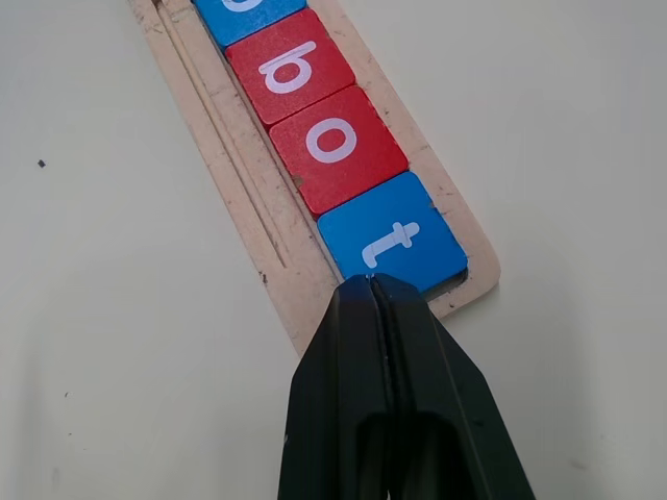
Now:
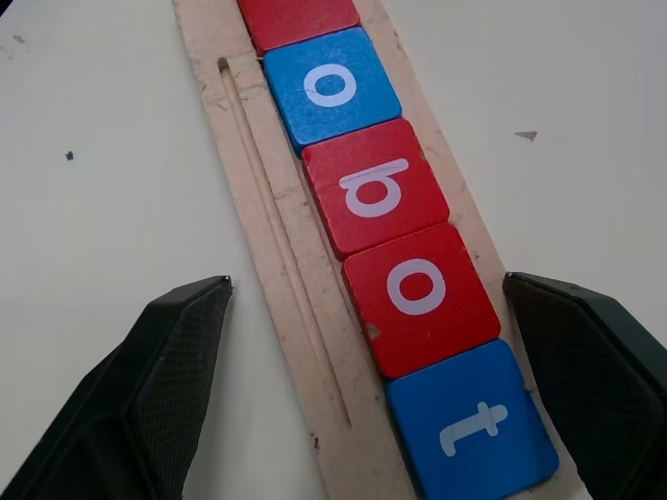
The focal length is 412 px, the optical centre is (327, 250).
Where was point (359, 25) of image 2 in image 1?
out of view
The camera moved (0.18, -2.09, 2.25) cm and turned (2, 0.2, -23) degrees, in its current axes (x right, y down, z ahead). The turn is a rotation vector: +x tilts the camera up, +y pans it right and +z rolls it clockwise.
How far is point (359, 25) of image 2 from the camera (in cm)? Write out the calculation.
In image 1: out of view, so can't triangulate
Depth ≈ 11.1 cm
